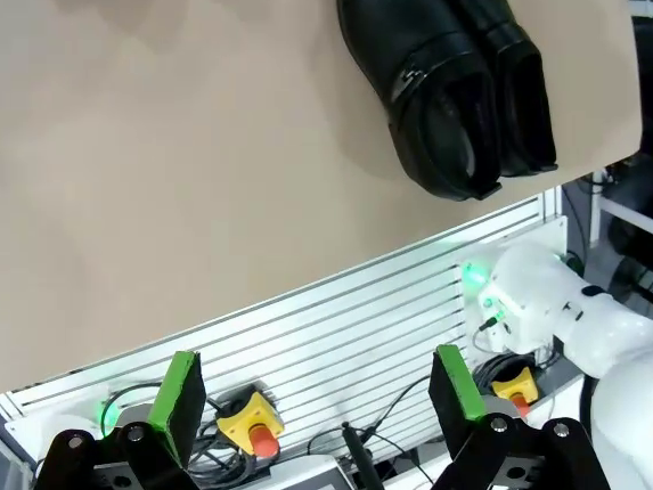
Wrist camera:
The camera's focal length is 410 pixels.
Question: The spot at (558,401) closer than the spot at (605,267)? Yes or no?
Answer: yes

Question: Measure the straight-line distance from the spot at (465,384) to the spot at (145,254). Measure in inches.
Answer: 13.0 inches

Question: How far is the spot at (465,384) from me, looking through this camera? Measure in inches.
Answer: 4.5 inches

Question: how far away is the spot at (614,68) from the camera in this shot
Measure in inches.
Answer: 17.2 inches

Question: Roughly how much farther back than the spot at (65,76) is the spot at (145,254)? Measure in inches.
Answer: 3.1 inches

Question: how far apart the spot at (605,267) and the spot at (614,68)
Measure in inches.
Answer: 72.4 inches

Question: Guess how far the spot at (38,403) is from the lens. Measure in inches.
Answer: 20.8 inches

Question: The spot at (38,403) is how far from the spot at (558,401)? Measure in inches.
Answer: 42.3 inches

